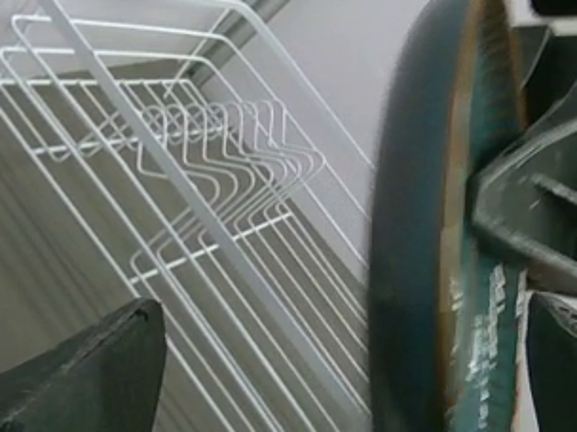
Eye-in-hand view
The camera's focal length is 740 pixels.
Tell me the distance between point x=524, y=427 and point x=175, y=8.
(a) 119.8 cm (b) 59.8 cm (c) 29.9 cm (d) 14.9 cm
(b) 59.8 cm
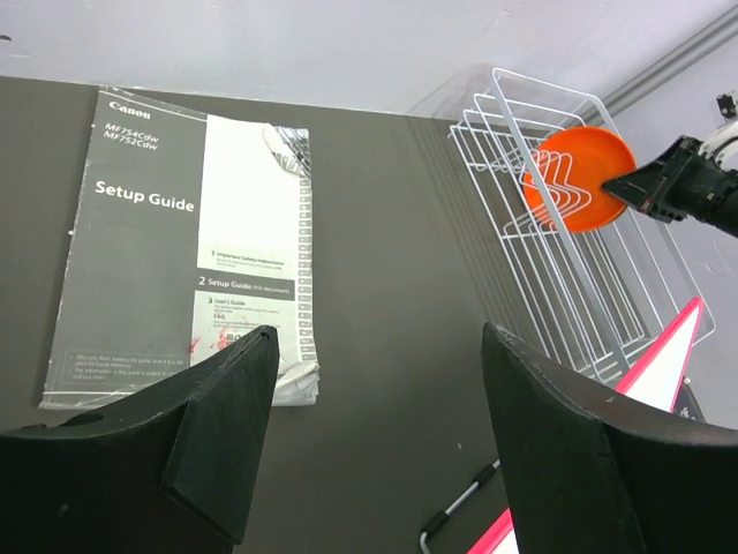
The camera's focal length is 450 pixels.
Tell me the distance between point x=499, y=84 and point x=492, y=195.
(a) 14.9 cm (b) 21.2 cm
(a) 14.9 cm
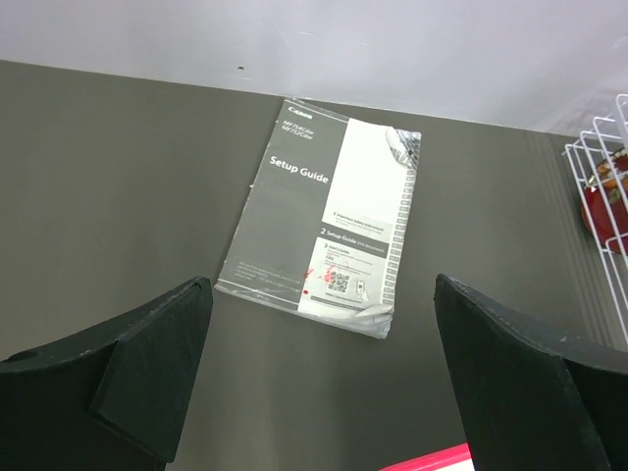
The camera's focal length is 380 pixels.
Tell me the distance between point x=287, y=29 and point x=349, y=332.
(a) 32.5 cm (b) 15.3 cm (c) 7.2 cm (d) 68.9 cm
(a) 32.5 cm
